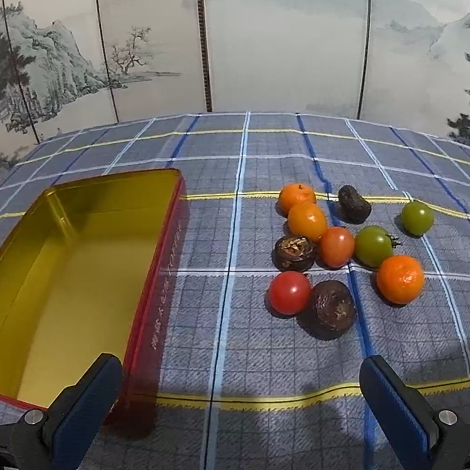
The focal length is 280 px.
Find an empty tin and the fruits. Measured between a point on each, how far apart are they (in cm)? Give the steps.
Empty tin: pixel (56, 284), depth ≈ 23.1 cm
Fruits: pixel (336, 252), depth ≈ 21.6 cm
Difference in the image plane ≈ 25.6 cm
Depth difference = 23.1 - 21.6 = 1.5 cm
Total distance = √(difference in the image plane² + depth difference²) = √(25.6² + 1.5²) = 25.6 cm
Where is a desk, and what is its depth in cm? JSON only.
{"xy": [240, 445], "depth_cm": 14.4}
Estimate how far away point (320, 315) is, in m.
0.175
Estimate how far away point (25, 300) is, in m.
0.217
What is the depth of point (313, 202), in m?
0.265
